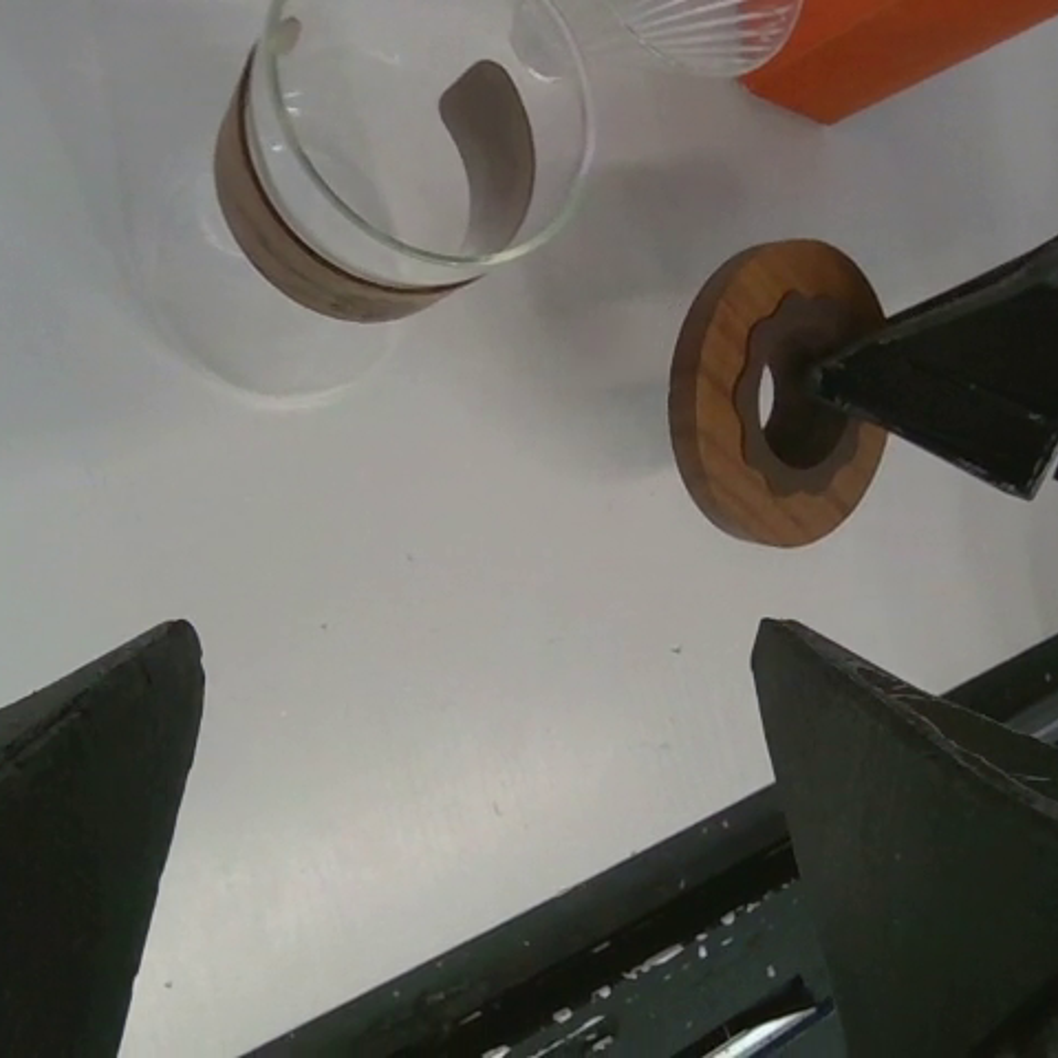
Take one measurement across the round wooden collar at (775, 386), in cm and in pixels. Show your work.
True size ≈ 9.5 cm
Edges: (773, 243), (779, 545)
Size in the image = √((779 - 773)² + (545 - 243)²) = 302 px
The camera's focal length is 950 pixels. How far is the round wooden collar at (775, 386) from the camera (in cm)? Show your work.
Distance = focal length × true size / size in the image = 950 × 9.5 / 302 = 29.9 cm
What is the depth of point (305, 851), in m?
0.31
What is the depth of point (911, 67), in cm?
36.8
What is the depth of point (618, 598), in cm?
36.4
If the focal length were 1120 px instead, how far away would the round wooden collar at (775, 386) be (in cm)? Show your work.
Distance = focal length × true size / size in the image = 1120 × 9.5 / 302 = 35.2 cm
